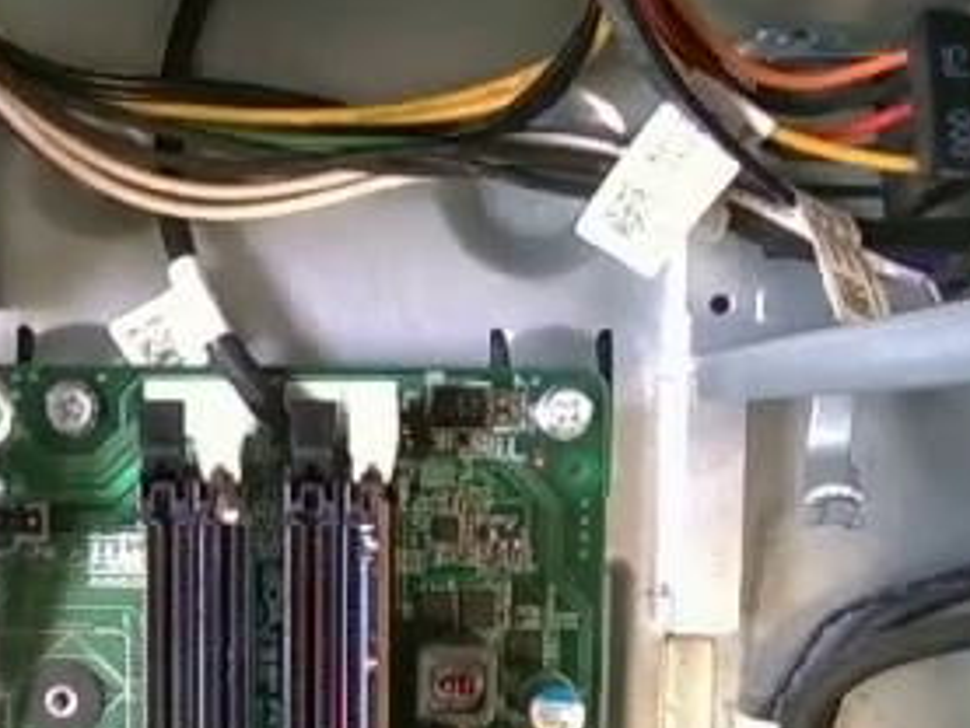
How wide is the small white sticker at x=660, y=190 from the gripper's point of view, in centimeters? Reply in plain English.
Around 1.3 centimetres across.
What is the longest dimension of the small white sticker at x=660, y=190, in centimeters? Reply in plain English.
Around 1.9 centimetres, longest side.
